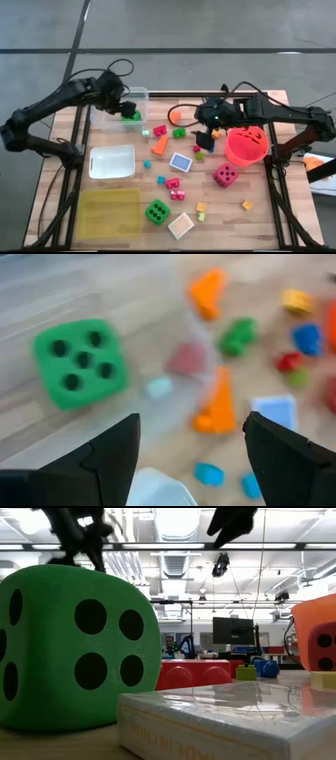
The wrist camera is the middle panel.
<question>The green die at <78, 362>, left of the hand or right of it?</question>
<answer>left</answer>
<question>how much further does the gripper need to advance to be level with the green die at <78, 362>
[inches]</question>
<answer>4.4</answer>
